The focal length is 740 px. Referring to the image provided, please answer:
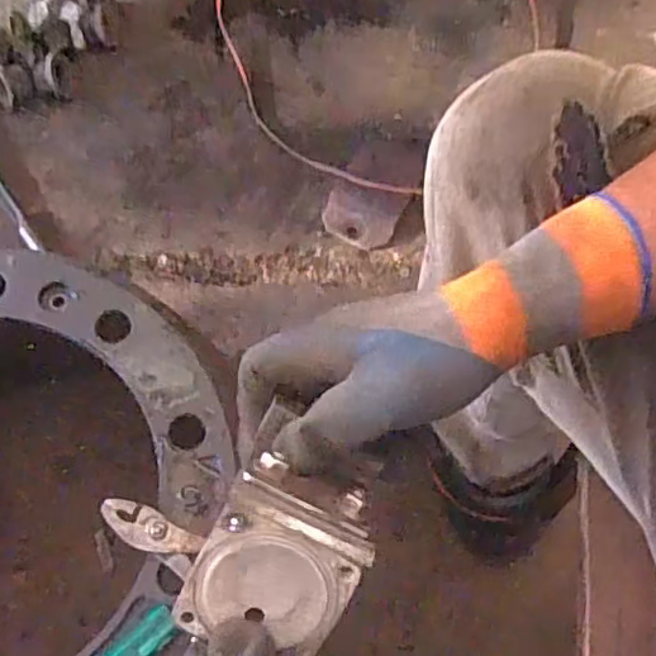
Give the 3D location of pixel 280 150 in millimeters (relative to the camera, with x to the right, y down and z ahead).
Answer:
(-57, -207, 972)

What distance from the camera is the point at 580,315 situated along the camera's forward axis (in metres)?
0.342

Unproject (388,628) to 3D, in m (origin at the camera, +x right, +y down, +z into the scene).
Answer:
(0.063, 0.311, 0.716)

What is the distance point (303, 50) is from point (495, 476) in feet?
2.171

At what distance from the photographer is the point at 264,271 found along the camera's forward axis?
35.15 inches

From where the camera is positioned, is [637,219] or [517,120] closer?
[637,219]

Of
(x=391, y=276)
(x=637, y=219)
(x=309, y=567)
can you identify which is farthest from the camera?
(x=391, y=276)

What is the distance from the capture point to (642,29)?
1.052 metres

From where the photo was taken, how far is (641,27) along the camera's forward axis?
1.055 metres

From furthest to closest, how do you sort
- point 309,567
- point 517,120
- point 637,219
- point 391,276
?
point 391,276, point 517,120, point 637,219, point 309,567

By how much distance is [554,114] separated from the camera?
1.263 feet

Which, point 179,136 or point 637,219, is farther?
point 179,136

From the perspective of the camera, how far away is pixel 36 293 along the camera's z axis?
0.576 meters

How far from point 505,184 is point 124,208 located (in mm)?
624

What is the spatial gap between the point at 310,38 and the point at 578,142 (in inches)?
28.76

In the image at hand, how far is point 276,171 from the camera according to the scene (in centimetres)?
95.8

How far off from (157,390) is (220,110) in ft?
1.813

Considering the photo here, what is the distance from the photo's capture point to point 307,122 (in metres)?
0.994

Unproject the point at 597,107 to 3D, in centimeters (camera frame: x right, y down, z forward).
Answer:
(13.1, -10.3, 38.7)

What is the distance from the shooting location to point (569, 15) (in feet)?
3.456

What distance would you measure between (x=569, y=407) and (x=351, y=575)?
21.3 centimetres

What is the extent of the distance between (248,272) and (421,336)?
22.90 inches
